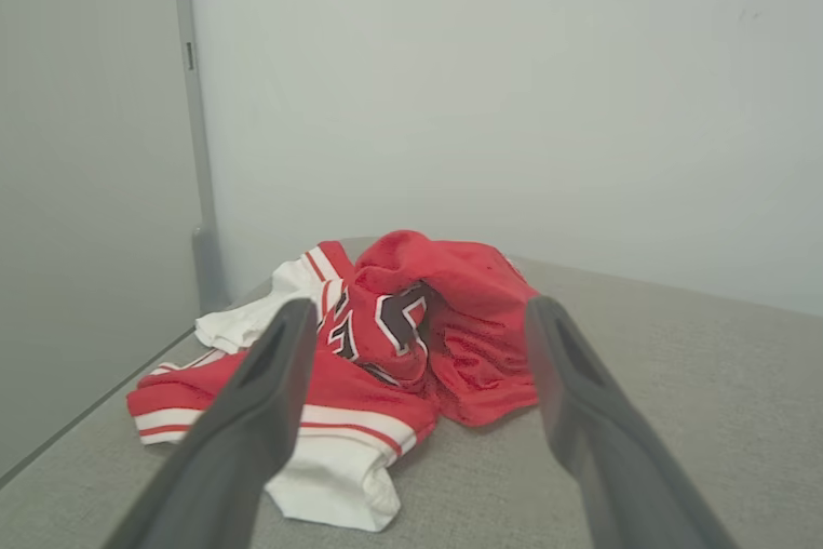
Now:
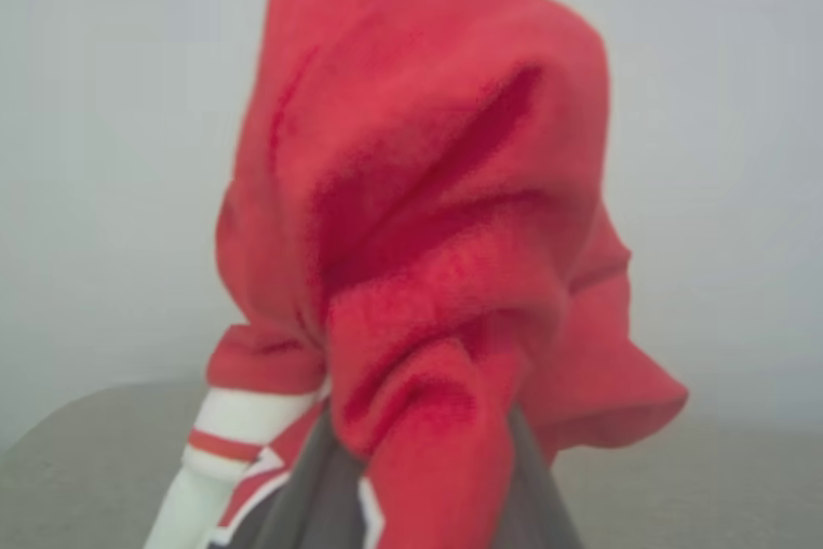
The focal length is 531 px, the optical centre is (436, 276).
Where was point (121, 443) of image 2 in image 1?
hidden
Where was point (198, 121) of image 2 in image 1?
[439, 48]
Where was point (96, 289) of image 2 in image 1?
[342, 181]
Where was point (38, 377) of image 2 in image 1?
[286, 252]
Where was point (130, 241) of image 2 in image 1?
[373, 144]
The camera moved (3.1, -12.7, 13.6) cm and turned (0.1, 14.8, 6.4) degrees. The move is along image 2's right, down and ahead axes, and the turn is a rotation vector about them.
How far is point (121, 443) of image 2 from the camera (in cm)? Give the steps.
In image 1: hidden, so can't triangulate
Depth by eye ~ 36.9 cm
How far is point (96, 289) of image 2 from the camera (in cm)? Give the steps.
In image 1: (342, 181)
Lens distortion: small
Without the rotation = (342, 181) rotated by (-0.1, -14.8, -6.4) degrees = (179, 194)
Parallax in y = 194 - 289 = -95 px
Pixels from centre = 194 - 276 = -82 px
Depth = (focal length * move down - pixels from centre * move ahead) / parallax = (531 * (-12.7) - (-82) * 13.6) / (-95) = (-6743.7 - (-1115.2)) / (-95) = -5628.5 / (-95) = 59.2 cm
